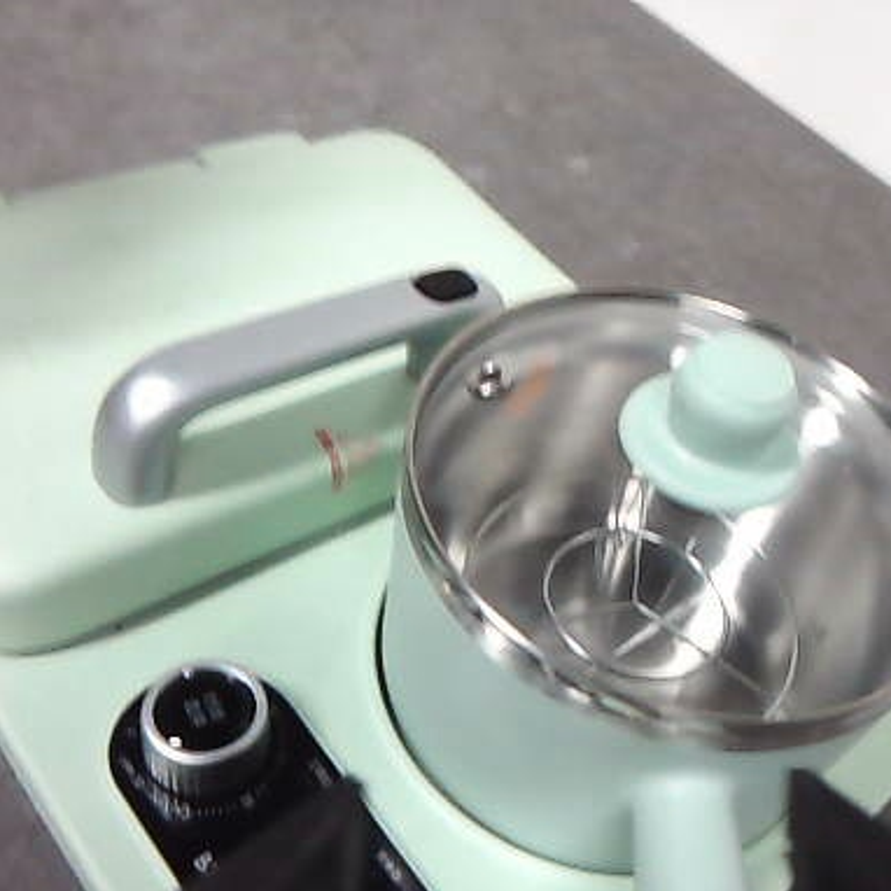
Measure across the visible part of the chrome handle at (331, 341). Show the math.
Real size ≈ 13.0 cm
Endpoints: (91, 458), (469, 275)
Size in the image = √((469 - 91)² + (458 - 275)²) = 420 px
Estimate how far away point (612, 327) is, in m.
0.33
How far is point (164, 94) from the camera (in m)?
0.59
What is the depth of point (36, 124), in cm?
54.7
